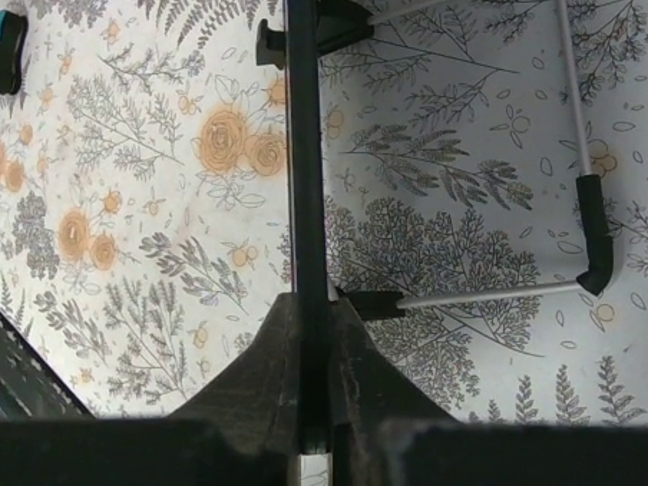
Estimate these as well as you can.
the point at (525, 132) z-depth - 292 mm
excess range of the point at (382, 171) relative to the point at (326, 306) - 216 mm
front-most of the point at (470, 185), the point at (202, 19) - the point at (470, 185)
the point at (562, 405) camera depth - 279 mm
